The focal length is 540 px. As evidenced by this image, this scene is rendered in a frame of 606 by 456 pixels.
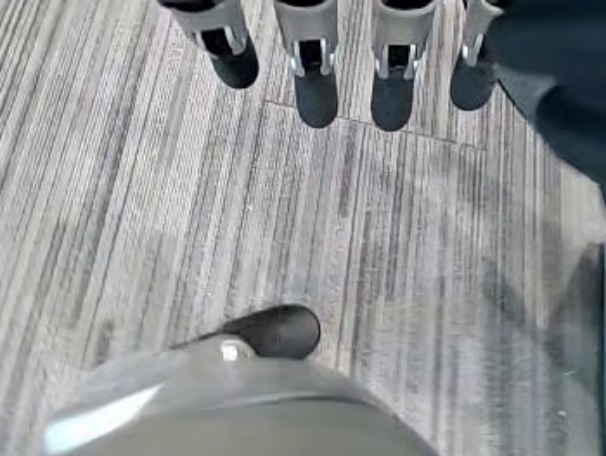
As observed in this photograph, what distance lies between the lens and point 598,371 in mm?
607

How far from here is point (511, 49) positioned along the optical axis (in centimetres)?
6.6

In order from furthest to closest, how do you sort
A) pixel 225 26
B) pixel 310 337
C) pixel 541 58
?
pixel 310 337, pixel 225 26, pixel 541 58

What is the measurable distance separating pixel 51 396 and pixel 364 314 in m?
0.314

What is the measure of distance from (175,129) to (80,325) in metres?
0.225

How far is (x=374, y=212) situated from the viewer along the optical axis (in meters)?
0.625

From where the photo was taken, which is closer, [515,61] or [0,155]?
[515,61]

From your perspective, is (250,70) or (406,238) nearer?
(250,70)

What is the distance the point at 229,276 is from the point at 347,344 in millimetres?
145

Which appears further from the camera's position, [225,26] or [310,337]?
[310,337]

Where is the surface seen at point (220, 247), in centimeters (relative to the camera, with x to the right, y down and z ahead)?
(-8.7, 2.0, 61.0)

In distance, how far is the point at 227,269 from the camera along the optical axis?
60.5 cm

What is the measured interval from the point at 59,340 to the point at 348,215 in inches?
12.44

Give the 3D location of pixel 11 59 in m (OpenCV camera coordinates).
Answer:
(-0.316, -0.186, 0.635)

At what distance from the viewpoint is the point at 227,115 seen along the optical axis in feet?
2.098

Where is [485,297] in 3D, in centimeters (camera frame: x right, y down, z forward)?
(21.0, 8.0, 61.3)

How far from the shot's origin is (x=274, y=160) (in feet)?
2.073

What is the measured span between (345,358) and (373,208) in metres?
0.167

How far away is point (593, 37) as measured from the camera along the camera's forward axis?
0.055m

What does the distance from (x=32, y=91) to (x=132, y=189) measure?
0.154 metres

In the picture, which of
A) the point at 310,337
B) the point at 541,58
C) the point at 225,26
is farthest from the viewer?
the point at 310,337

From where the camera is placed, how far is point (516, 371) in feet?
1.968

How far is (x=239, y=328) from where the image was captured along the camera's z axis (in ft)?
1.923
